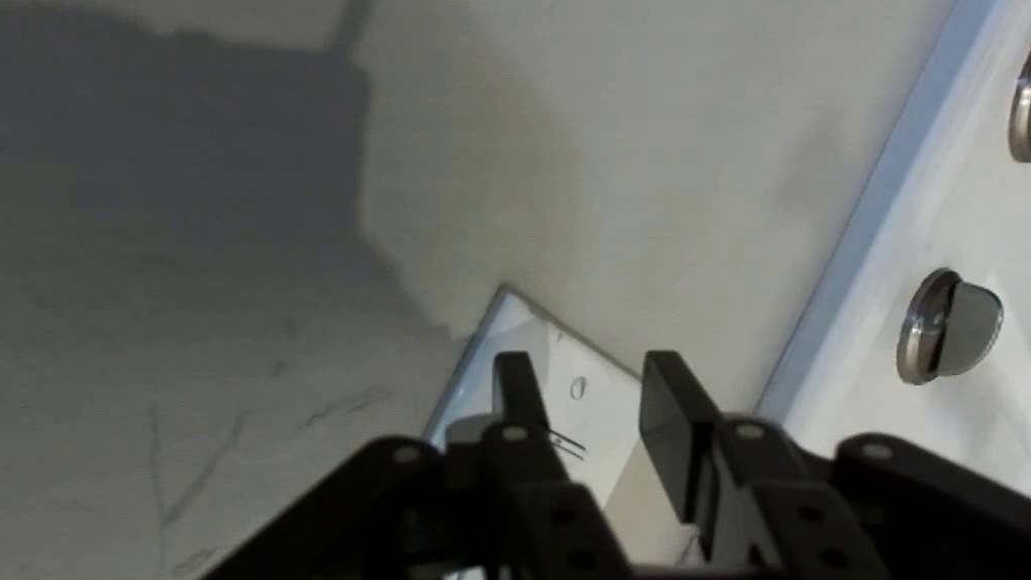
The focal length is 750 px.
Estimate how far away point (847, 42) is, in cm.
27.6
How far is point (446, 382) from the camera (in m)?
0.202
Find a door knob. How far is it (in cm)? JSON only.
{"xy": [957, 310], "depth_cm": 38.3}
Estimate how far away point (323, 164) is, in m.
0.167
